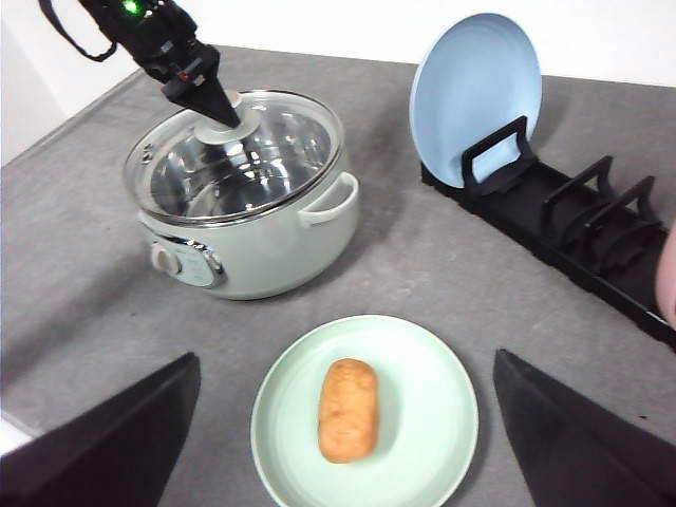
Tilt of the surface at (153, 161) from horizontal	42°
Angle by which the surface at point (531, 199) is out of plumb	88°
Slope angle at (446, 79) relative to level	81°
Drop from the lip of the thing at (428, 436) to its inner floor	17mm
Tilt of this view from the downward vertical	43°
